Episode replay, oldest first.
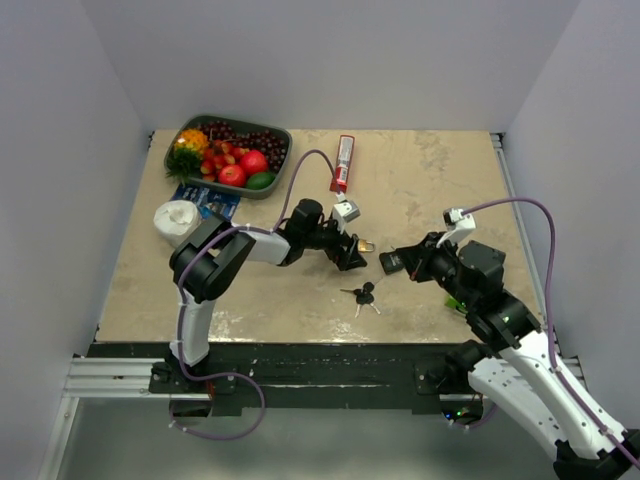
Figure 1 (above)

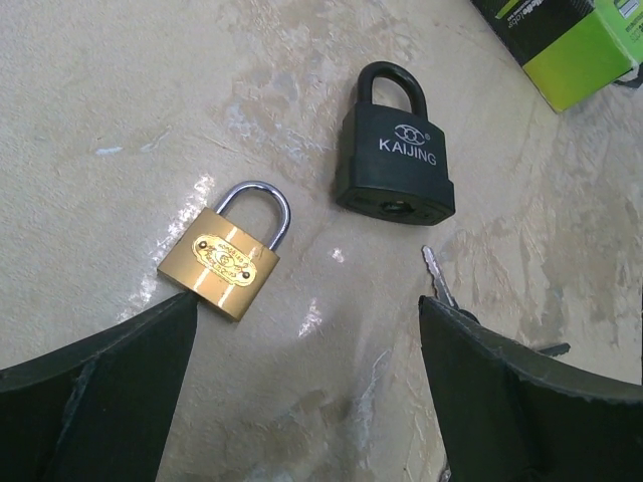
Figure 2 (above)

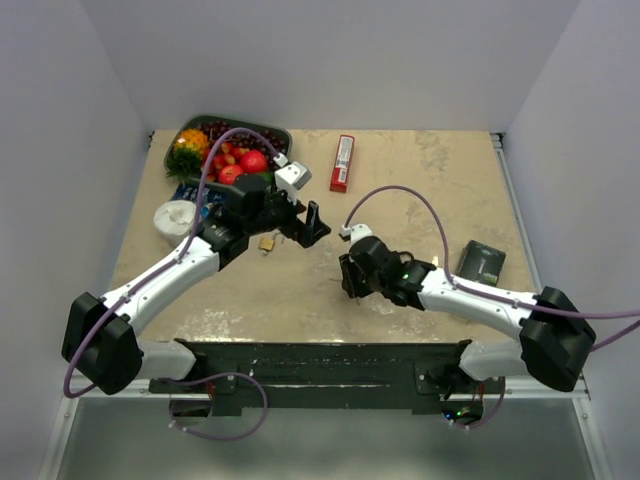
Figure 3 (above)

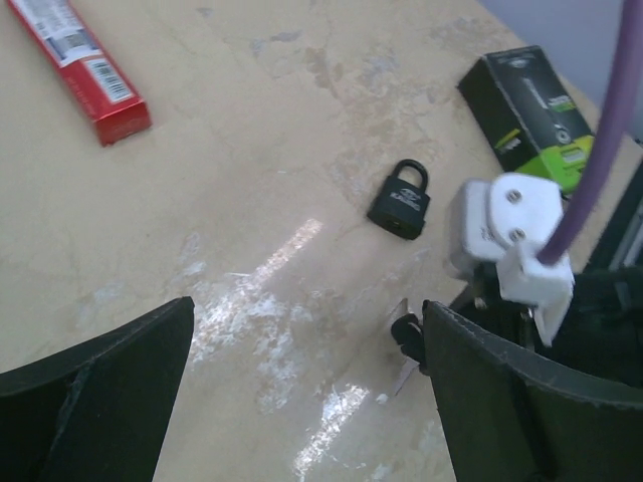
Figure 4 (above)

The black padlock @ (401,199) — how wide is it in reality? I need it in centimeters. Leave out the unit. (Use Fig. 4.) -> 5.0
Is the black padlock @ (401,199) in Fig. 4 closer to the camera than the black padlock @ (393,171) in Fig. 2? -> no
